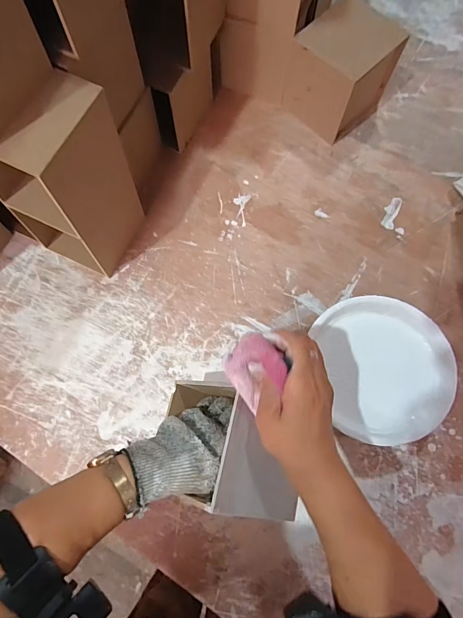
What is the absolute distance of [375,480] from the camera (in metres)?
0.45

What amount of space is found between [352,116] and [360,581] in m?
0.60

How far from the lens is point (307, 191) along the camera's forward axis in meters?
0.58

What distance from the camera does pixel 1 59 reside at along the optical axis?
0.31 meters

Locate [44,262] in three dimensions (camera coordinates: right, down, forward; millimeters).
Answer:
(-272, -67, 531)

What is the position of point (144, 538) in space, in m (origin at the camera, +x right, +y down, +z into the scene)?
(-0.103, 0.271, 0.415)

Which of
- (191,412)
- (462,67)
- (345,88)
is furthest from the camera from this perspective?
(462,67)

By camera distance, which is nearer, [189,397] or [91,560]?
[189,397]

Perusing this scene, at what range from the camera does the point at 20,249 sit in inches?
21.20

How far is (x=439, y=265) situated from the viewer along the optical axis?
0.54 meters

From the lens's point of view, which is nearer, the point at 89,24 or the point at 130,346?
the point at 89,24

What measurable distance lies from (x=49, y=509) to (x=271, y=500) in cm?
19.2

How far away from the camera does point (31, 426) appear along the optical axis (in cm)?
45.6

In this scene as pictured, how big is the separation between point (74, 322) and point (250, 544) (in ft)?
1.19

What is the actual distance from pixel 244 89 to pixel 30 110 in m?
0.38

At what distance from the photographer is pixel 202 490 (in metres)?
0.33

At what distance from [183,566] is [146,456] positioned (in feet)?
0.61

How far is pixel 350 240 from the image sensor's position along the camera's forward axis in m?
0.55

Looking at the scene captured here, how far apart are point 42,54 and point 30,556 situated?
0.41 m

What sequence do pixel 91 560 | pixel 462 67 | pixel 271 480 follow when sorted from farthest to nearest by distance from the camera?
pixel 91 560, pixel 462 67, pixel 271 480

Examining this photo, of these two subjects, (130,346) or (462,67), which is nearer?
(130,346)

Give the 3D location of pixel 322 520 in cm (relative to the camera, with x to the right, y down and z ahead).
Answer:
(7.0, 16.4, 28.1)

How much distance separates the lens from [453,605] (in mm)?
404
